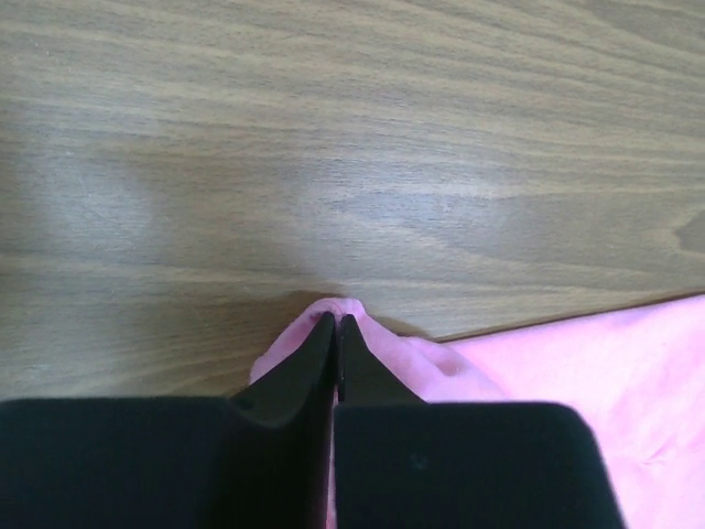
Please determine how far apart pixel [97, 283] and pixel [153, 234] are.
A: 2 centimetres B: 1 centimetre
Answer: A
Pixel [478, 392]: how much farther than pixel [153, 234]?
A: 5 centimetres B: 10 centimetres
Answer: A
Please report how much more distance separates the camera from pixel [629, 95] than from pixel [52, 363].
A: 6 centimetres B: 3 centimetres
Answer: A
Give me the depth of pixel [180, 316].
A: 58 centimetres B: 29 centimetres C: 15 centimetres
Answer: C
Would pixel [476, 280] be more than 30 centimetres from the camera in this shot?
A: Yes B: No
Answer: B
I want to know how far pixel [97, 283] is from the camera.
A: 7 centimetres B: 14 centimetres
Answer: B
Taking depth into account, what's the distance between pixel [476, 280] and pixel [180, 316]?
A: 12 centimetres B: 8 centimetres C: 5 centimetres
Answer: A
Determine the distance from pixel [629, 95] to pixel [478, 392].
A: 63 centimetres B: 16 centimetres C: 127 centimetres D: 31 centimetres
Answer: B
